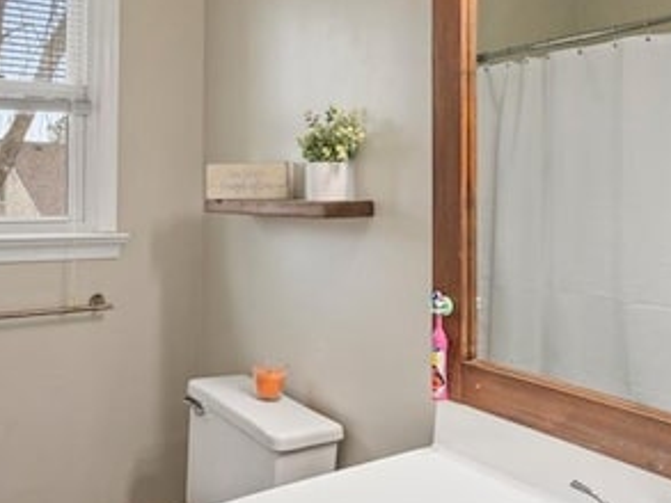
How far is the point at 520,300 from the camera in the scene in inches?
48.9

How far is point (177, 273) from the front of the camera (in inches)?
88.4

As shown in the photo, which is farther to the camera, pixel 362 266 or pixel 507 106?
pixel 362 266

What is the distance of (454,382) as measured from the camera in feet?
4.35

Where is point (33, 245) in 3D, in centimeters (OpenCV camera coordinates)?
(-89, -2, 195)

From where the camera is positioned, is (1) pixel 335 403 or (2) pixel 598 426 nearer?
(2) pixel 598 426

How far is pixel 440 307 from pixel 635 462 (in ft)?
1.38

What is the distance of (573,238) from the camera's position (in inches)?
45.5

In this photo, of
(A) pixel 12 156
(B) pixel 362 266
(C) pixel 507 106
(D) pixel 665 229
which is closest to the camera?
(D) pixel 665 229

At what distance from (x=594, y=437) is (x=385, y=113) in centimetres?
76

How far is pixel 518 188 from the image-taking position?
4.04 feet

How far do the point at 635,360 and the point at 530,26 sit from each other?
58cm

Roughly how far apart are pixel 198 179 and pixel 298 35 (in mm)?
719

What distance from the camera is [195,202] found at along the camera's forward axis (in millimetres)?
2269

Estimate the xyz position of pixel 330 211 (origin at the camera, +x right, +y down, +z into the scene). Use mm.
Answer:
(-13, -93, 1492)

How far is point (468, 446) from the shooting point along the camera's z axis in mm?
1299

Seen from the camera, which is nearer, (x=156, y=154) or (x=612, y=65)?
(x=612, y=65)

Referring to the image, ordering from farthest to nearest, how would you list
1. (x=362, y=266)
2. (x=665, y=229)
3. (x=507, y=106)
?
(x=362, y=266), (x=507, y=106), (x=665, y=229)

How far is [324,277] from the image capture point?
1.72m

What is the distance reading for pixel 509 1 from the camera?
122 cm

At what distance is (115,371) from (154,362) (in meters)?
0.13

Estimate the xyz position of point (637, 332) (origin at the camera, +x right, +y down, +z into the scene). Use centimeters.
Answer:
(45, 12, 107)

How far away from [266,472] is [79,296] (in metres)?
0.86
